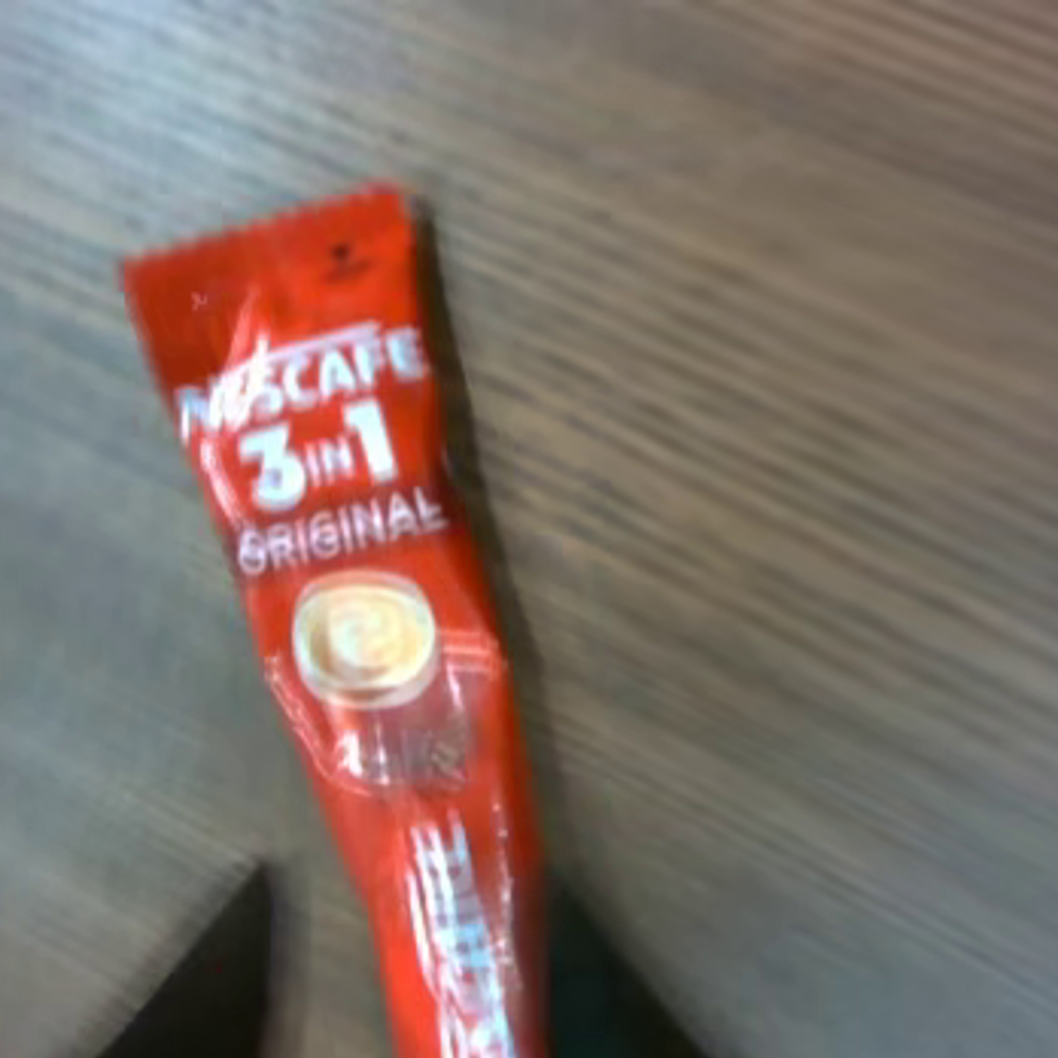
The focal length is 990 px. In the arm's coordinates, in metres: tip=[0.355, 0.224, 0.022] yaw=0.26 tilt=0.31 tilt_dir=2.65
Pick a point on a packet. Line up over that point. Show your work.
Packet: pixel (278, 308)
Spot straight below the gripper: (448, 802)
Gap right in the picture ≈ -0.022 m
Gap up in the picture ≈ 0.057 m
Picture right, in the arm's axes = (cos(yaw), sin(yaw)) = (cos(0.26), sin(0.26)) = (0.966, 0.257)
Picture up, in the arm's axes = (-sin(yaw), cos(yaw)) = (-0.257, 0.966)
Move = gap right * picture right + gap up * picture up = -0.022 * (0.966, 0.257) + 0.057 * (-0.257, 0.966) = (-0.036, 0.049) m
Goal = tip + move = (0.355, 0.224) + (-0.036, 0.049) = (0.319, 0.273) m
Distance to move = sqrt((-0.036)^2 + 0.049^2) = 0.061 m
Lined up already (within 0.02 m)? 0.061 >= 0.02, so no
